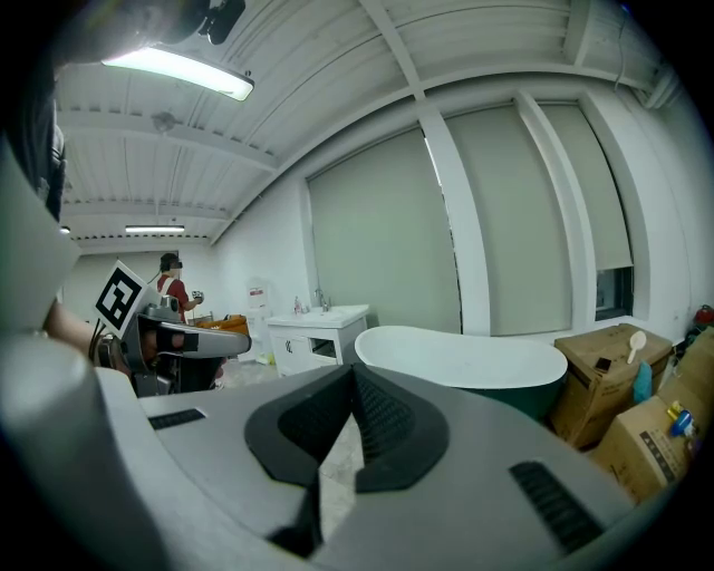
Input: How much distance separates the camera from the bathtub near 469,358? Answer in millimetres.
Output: 1012 mm.
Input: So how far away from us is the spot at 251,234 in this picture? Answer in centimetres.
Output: 260 cm.
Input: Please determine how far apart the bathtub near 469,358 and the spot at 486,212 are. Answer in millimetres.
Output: 1138 mm.
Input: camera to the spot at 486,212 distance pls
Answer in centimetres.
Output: 111 cm.
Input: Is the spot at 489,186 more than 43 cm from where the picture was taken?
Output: Yes.
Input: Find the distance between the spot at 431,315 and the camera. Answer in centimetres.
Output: 141 cm.
